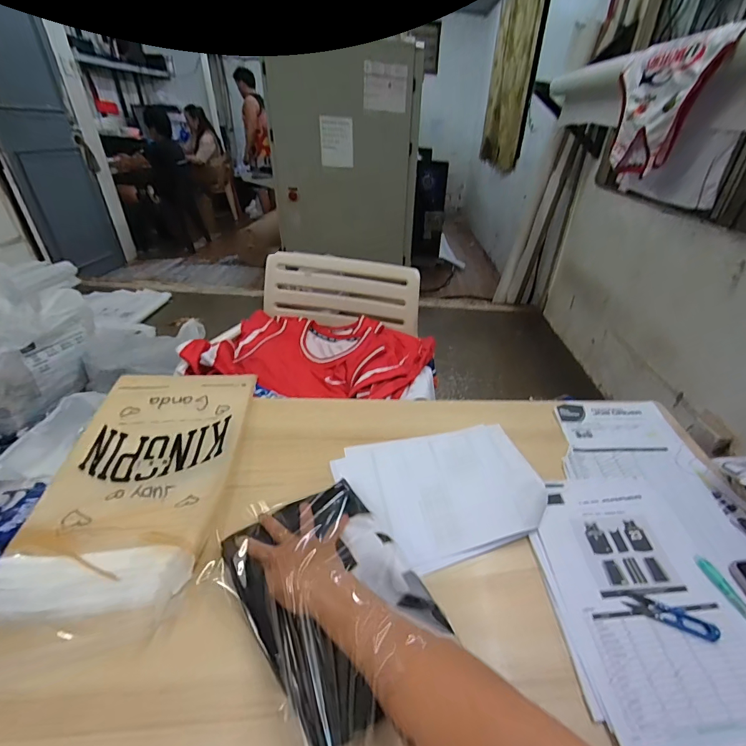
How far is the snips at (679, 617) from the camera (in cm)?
45.9
